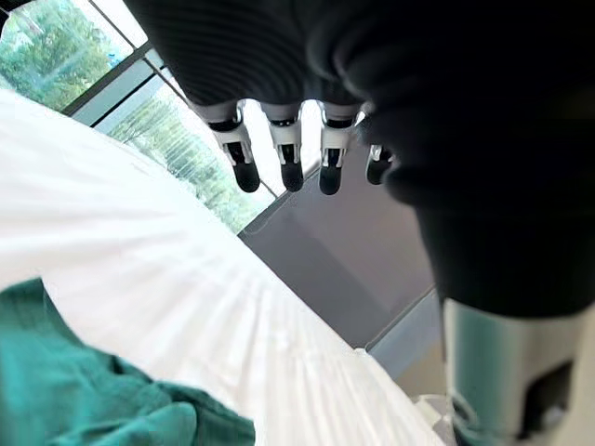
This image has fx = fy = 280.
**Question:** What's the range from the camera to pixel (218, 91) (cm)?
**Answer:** 9.1

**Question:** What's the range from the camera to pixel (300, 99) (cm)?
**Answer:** 9.5

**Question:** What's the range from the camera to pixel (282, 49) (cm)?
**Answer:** 7.4

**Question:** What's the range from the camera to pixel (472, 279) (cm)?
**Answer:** 6.1

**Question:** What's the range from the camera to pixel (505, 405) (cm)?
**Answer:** 6.8

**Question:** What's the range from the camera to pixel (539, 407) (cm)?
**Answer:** 6.6

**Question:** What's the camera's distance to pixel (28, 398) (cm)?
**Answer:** 10.2

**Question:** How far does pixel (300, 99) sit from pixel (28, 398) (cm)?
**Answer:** 14.6

